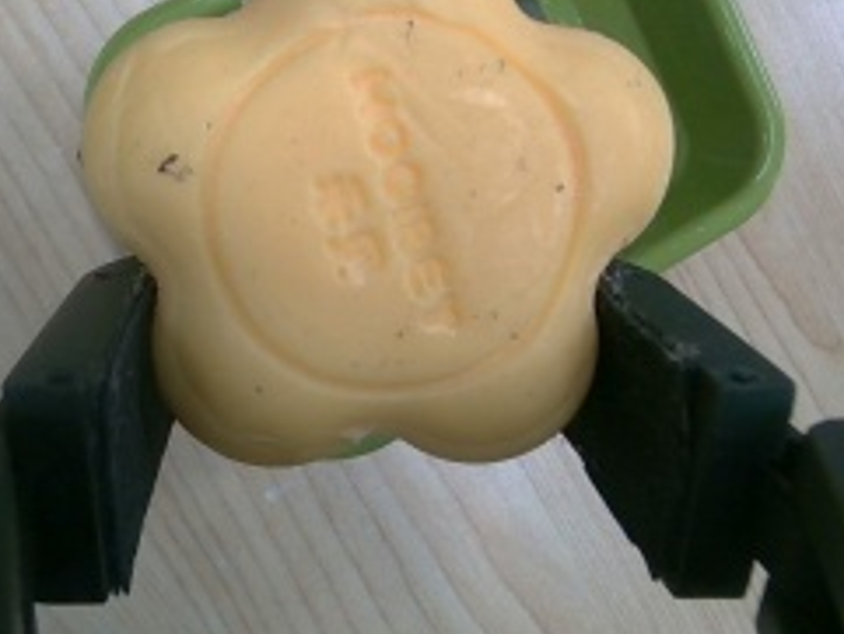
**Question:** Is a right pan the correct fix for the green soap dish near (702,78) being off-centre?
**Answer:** yes

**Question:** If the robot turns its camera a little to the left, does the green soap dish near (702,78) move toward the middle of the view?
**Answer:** no

